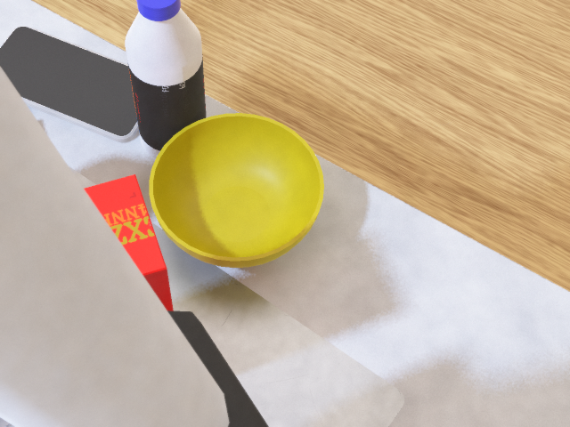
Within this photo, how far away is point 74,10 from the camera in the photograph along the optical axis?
176.7cm

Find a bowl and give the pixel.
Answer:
(236, 189)

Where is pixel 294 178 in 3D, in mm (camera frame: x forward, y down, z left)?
(791, -28, -7)

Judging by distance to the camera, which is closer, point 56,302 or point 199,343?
point 56,302

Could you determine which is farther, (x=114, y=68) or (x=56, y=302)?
(x=114, y=68)

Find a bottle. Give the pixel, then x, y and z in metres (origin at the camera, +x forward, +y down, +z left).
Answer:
[165, 72], at (0.716, -0.101, 0.086)

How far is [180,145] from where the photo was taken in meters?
0.78

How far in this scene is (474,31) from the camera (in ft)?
5.81

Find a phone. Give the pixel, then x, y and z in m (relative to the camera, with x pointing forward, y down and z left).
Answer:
(70, 83), at (0.845, -0.110, 0.181)

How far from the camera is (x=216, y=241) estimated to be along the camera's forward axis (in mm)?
775

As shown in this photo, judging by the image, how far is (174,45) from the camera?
706mm

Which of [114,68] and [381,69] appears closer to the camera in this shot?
[114,68]

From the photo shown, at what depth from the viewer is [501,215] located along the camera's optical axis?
1.58 metres

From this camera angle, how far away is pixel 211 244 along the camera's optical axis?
77.3cm

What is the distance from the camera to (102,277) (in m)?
0.28

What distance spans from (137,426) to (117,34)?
145.9 cm

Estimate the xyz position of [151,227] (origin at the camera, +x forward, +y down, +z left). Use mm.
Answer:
(560, 8, 75)

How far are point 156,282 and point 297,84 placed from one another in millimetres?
1175

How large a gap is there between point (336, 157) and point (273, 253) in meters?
0.92

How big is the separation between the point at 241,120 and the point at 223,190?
0.06 meters
